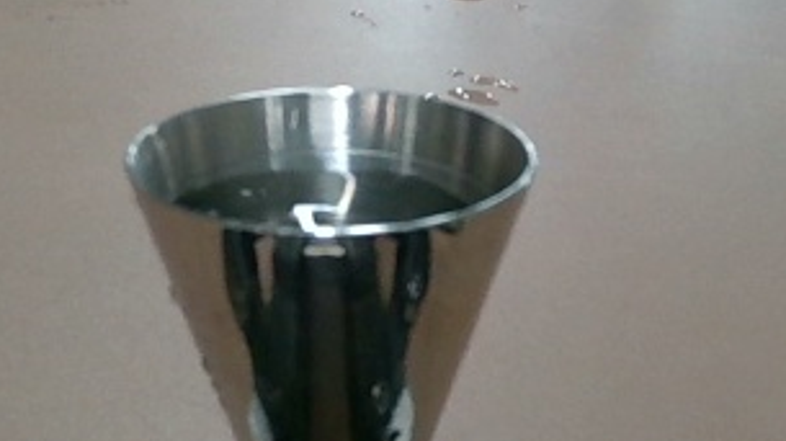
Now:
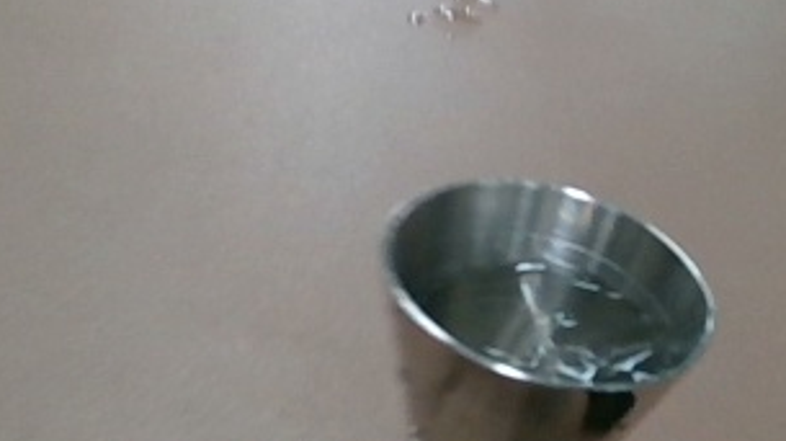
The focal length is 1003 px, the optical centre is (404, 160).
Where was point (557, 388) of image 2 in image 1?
moved
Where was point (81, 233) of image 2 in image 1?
[30, 295]
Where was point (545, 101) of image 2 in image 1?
[559, 182]
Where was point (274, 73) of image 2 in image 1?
hidden
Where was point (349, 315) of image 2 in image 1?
hidden
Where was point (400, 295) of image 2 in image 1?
moved
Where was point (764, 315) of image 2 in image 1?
out of view
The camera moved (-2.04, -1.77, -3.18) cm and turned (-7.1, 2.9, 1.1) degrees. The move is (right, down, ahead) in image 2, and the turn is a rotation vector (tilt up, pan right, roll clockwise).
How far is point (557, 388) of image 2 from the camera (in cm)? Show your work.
Match in image 1: it moved, so can't triangulate
Depth by eye ≈ 13.3 cm
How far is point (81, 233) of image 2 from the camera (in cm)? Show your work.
Match in image 1: (30, 295)
Lens distortion: small
Corrected for the turn = (30, 295) rotated by (7.1, -2.9, -1.1) degrees = (-24, 179)
Parallax in x = -24 - 81 = -105 px
Pixels from centre = -24 - 404 = -428 px
Depth = (focal length · move right - pixels from centre · move ahead) / parallax = (1003 · (-2.04) - (-428) · (-3.18)) / (-105) = (-2046.12 - 1361.04) / (-105) = -3407.16 / (-105) = 32.4 cm
